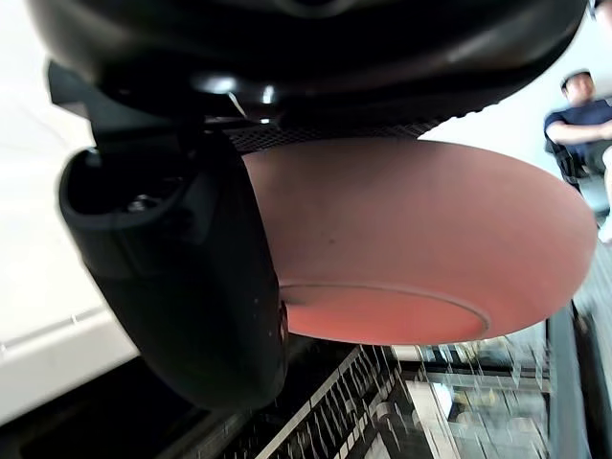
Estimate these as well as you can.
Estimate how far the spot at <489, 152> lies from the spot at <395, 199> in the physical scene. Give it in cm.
roughly 2.9 centimetres
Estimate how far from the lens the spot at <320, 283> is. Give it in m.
roughly 0.082 metres
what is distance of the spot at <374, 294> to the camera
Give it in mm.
roughly 119 millimetres
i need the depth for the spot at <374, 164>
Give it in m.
roughly 0.076 metres
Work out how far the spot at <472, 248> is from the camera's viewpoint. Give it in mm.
roughly 78 millimetres
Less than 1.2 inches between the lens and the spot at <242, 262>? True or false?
false
